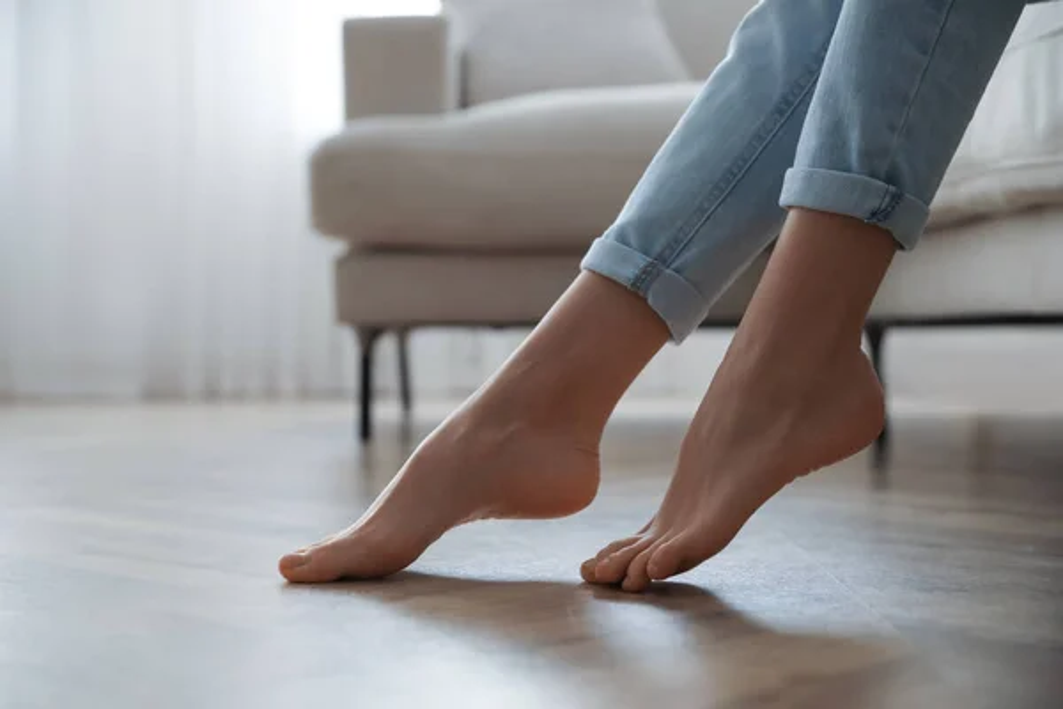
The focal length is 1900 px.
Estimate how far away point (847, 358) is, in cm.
142.0
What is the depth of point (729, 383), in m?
1.419
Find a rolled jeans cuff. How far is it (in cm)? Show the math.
Location: (856, 201)
Endpoints: (783, 179), (925, 222)
Apparent size = √((925 − 783)² + (222 − 179)²) = 148 px
Real size ≈ 10.5 cm
Depth = focal length × real size / apparent size = 1900 × 10.5 / 148 = 134.8 cm
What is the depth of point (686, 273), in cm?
145.5
